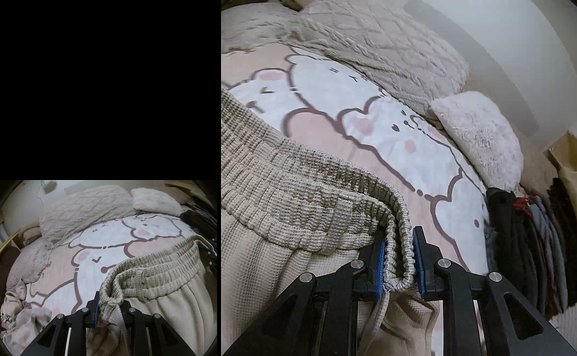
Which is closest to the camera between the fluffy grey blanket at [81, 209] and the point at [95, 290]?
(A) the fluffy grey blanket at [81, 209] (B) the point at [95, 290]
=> B
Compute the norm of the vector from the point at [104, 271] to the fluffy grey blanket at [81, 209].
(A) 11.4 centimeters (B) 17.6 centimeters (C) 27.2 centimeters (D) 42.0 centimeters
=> D
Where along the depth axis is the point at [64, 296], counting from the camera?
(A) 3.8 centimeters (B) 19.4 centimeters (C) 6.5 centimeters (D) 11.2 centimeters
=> B
